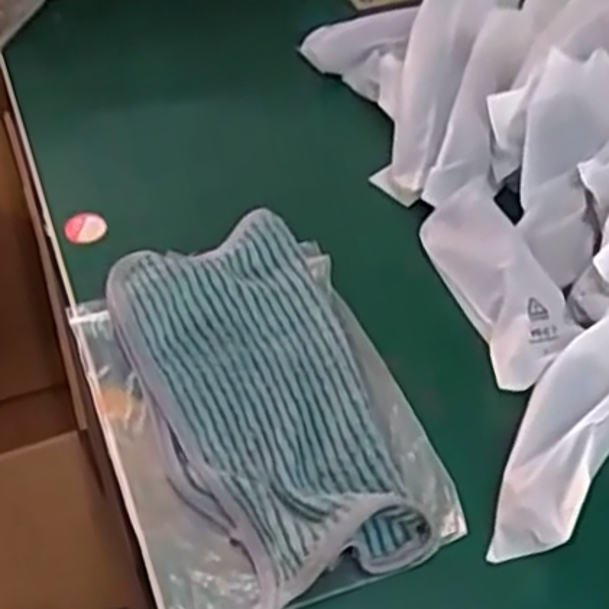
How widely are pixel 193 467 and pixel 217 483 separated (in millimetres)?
16

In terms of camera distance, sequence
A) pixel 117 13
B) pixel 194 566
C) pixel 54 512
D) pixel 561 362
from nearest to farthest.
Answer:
pixel 194 566 → pixel 561 362 → pixel 117 13 → pixel 54 512

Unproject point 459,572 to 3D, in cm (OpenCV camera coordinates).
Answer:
(7.1, 12.2, 41.4)

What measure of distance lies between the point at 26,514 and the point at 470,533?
642 millimetres

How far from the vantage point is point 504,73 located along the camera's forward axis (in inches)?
23.07

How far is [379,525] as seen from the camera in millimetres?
422

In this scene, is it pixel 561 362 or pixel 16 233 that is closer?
pixel 561 362

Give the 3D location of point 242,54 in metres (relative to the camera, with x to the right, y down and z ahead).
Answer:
(-0.044, -0.177, 0.689)

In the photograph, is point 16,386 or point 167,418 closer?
point 167,418

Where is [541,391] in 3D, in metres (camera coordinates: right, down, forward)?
(0.118, 0.043, 0.458)

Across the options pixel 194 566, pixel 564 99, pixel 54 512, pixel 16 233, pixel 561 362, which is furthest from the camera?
pixel 16 233

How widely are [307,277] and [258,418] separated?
0.295ft

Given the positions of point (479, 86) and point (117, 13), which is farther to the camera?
point (117, 13)

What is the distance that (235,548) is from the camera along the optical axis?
0.418 m

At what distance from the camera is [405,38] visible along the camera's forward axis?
2.059ft

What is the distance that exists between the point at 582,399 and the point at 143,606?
2.765 feet

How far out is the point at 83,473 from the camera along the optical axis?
92.1 cm

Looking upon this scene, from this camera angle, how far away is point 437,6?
0.610 m

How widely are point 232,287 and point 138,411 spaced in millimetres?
87

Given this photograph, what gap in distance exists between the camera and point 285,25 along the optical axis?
0.687 metres

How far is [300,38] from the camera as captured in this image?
67.6cm

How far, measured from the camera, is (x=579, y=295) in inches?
19.62

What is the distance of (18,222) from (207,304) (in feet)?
2.769
